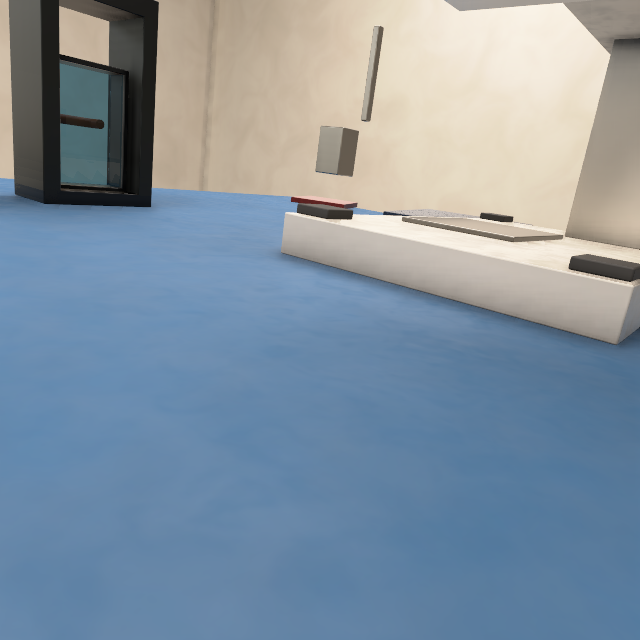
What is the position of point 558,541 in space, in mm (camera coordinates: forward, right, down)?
(173, 78, 72)

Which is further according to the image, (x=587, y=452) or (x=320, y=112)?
(x=320, y=112)

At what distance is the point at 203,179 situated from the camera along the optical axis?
528.3 centimetres

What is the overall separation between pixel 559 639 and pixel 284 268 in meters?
0.457

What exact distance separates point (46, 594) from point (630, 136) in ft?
2.949

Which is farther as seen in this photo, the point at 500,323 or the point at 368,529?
the point at 500,323

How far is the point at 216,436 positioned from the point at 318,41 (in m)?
4.546

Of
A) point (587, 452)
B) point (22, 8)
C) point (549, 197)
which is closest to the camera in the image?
point (587, 452)

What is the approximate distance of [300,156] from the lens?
174.77 inches

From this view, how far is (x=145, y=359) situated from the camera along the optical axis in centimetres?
27.5

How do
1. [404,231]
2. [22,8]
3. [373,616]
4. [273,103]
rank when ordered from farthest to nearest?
[273,103] > [22,8] > [404,231] > [373,616]

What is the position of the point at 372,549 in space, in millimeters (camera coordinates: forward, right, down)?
(158, 16, 69)

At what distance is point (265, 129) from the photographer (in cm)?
465.4

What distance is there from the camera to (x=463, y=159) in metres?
3.538

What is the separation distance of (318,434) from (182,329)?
0.468 feet

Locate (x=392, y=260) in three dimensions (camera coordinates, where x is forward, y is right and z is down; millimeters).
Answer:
(549, 75, -62)

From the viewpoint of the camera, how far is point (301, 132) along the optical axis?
439.8cm

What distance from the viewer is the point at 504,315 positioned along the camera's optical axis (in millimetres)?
479

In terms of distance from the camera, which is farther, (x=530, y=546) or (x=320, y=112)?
(x=320, y=112)

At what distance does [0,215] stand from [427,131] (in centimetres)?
344.0

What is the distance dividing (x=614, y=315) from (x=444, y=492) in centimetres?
30.6

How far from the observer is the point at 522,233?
0.704m

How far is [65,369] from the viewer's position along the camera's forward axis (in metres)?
0.251
